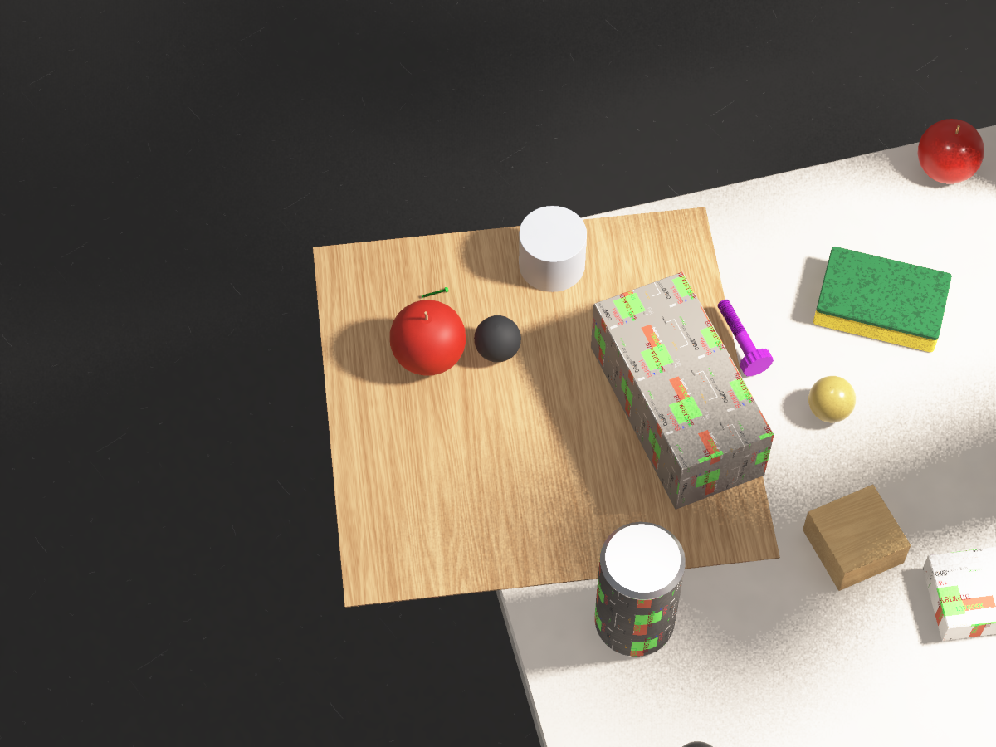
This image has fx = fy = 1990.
1. Now find how far the cylinder near (x=552, y=248) is from the ball near (x=832, y=398). Use m. Roughly is fine.
About 0.3m apart.
2. What's the distance to the box near (x=681, y=390) from the camera position? Use m. Roughly is fine.
It's roughly 1.7m from the lens.
3. Need the farther of the spot at (x=401, y=233) and the cylinder near (x=552, y=248) from the camera.
the spot at (x=401, y=233)
